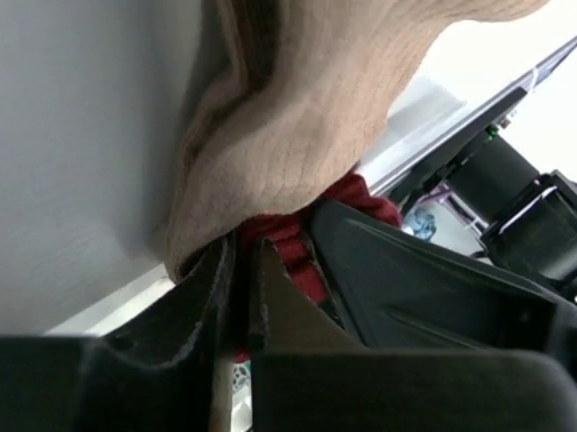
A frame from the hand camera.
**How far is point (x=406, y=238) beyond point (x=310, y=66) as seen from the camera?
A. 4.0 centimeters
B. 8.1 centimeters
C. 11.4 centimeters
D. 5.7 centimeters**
B

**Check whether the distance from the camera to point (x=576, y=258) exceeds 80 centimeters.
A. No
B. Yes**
A

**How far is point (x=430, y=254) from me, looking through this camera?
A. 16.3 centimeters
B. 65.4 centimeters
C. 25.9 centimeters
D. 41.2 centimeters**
A

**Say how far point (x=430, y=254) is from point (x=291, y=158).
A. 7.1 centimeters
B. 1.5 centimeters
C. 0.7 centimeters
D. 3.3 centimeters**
A

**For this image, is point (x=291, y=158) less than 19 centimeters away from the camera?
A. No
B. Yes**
B

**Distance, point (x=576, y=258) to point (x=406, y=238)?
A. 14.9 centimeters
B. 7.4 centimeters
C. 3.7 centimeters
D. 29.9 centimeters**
D

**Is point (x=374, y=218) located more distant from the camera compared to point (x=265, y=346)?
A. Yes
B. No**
A

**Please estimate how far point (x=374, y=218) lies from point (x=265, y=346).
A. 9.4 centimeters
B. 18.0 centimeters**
A

